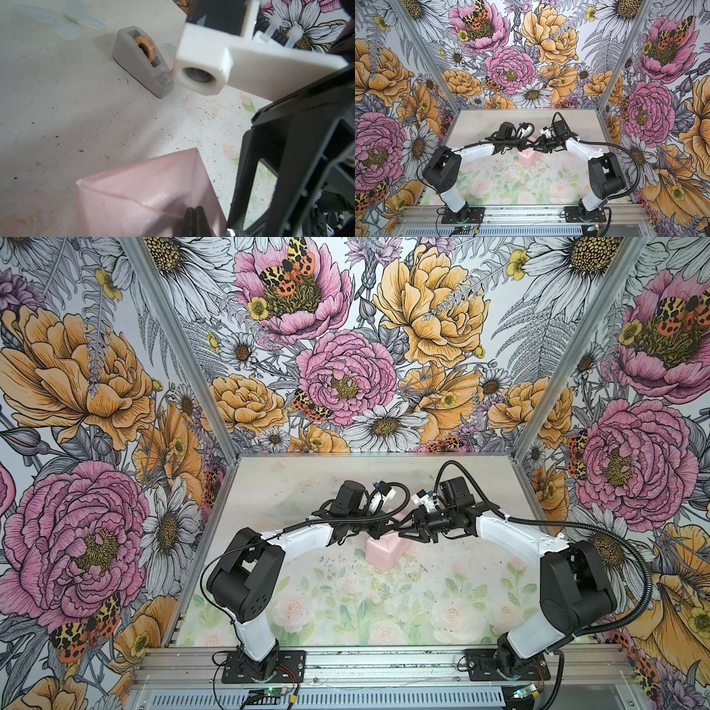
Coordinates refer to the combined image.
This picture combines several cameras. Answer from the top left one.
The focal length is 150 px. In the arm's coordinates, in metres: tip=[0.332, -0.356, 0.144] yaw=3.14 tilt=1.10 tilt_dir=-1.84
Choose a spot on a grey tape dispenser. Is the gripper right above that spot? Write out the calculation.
Grey tape dispenser: at (143, 60)
Spot straight below the gripper: (145, 227)
Gap right in the image ~ -0.048 m
Gap up in the image ~ 0.227 m
Image right, in the arm's axes = (cos(yaw), sin(yaw)) = (cos(3.14), sin(3.14)) = (-1.000, 0.002)
Image up, in the arm's axes = (-sin(yaw), cos(yaw)) = (-0.002, -1.000)
Move = gap right * image right + gap up * image up = -0.048 * (-1.000, 0.002) + 0.227 * (-0.002, -1.000) = (0.048, -0.227) m
Goal = tip + move = (0.332, -0.356) + (0.048, -0.227) = (0.380, -0.583) m
Distance to move = sqrt(0.048**2 + (-0.227)**2) = 0.232 m
Lined up (within 0.02 m)? 0.232 >= 0.02, so no
